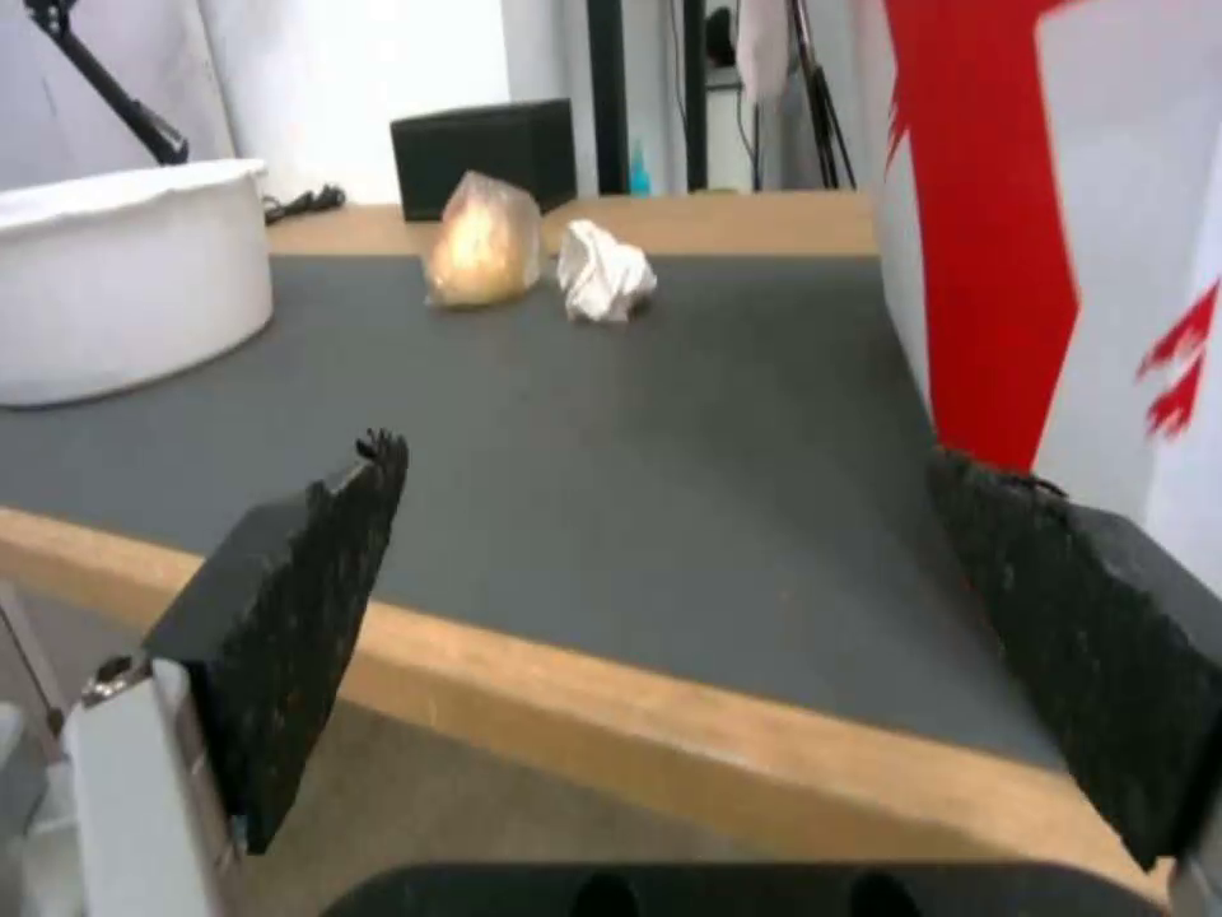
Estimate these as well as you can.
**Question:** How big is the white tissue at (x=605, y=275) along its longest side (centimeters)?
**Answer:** 7.1 centimeters

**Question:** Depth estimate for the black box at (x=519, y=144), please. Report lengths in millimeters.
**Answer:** 721 millimeters

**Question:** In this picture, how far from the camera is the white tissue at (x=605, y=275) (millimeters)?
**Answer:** 415 millimeters

